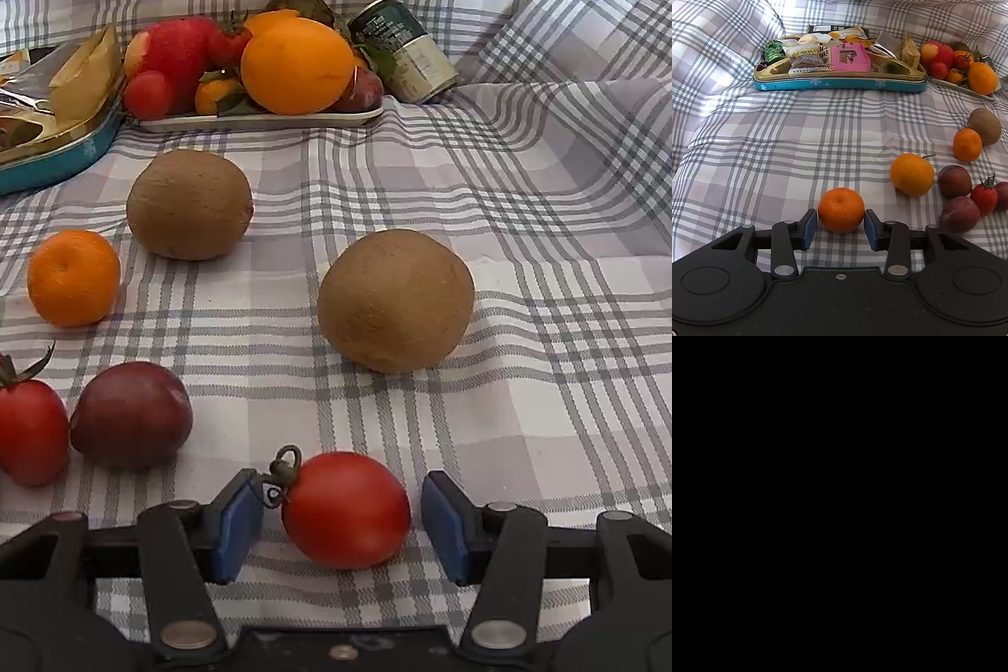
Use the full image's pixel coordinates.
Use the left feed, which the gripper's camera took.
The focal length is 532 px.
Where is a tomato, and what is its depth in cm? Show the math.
Pixel: (346, 510)
Edges: (292, 486), (406, 539)
Apparent size = √((406 − 292)² + (539 − 486)²) = 126 px
Physical size ≈ 3.5 cm
Depth = focal length × physical size / apparent size = 532 × 3.5 / 126 = 14.8 cm
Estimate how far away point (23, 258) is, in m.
0.247
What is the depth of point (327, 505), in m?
0.138
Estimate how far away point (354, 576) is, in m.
0.149
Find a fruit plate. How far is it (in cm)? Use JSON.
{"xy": [264, 120], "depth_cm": 32.6}
